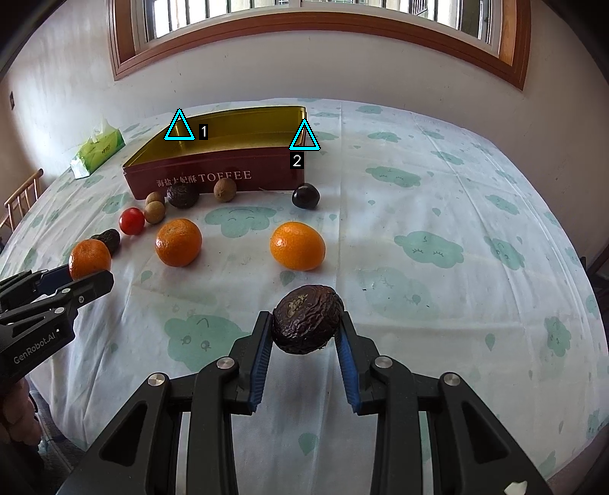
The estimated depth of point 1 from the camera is 32.5 cm.
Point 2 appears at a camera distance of 23.4 cm.
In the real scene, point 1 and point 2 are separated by 26.1 cm, point to point.
